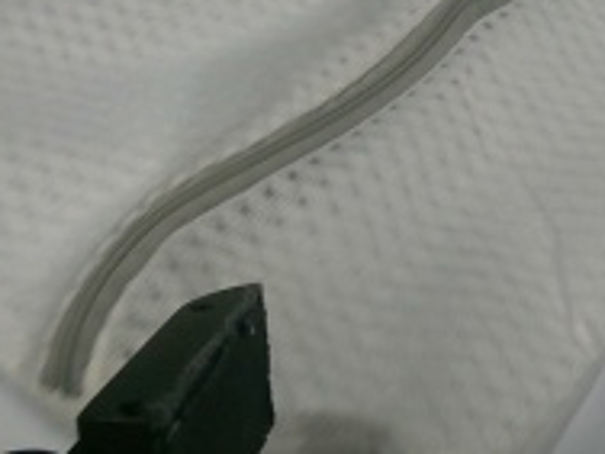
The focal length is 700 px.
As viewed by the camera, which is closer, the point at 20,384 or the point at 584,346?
the point at 584,346

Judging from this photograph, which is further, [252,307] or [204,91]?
[204,91]

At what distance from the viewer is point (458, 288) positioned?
15.1 cm

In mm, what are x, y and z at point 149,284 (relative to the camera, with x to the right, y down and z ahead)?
(-30, 12, 148)

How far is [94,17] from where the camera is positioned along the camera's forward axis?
229mm

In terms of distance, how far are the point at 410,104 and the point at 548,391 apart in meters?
0.083

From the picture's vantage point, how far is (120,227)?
174 millimetres

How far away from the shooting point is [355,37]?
7.67 inches

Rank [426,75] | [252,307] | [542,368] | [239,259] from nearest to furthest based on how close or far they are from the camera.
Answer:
1. [252,307]
2. [542,368]
3. [239,259]
4. [426,75]

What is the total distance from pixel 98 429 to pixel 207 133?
0.415 feet

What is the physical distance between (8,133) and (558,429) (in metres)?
0.159

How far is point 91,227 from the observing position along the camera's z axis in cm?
18.0

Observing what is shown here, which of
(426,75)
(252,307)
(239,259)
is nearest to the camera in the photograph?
(252,307)

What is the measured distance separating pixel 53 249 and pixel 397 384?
90 millimetres

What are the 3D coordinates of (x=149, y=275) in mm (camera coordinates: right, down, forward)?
(-30, 10, 150)

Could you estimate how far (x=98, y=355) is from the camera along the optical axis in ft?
0.462

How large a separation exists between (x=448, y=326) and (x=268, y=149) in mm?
62

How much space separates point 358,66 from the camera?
189 millimetres

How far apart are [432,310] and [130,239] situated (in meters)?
0.070

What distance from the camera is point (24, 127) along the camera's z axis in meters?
0.204

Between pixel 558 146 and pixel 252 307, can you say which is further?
pixel 558 146

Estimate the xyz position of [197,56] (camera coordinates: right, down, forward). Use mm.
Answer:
(-28, -48, 214)

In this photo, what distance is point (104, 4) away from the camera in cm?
23.2
